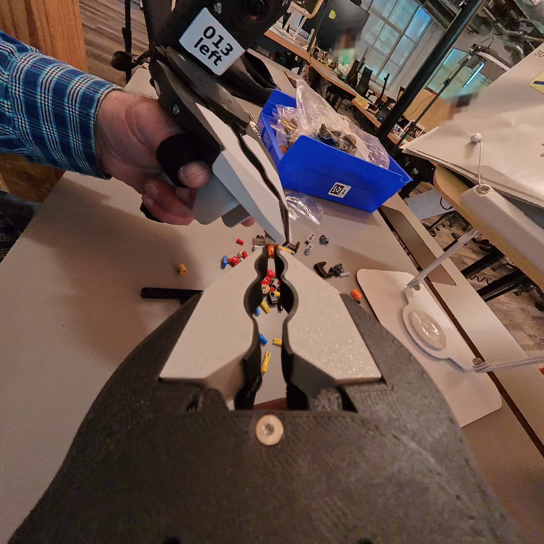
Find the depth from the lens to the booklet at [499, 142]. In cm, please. 26.1
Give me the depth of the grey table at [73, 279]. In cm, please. 19.5
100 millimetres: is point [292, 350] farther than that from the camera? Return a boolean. false
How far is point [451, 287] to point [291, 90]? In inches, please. 44.3
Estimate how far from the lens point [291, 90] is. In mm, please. 1093
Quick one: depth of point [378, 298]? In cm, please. 34.9
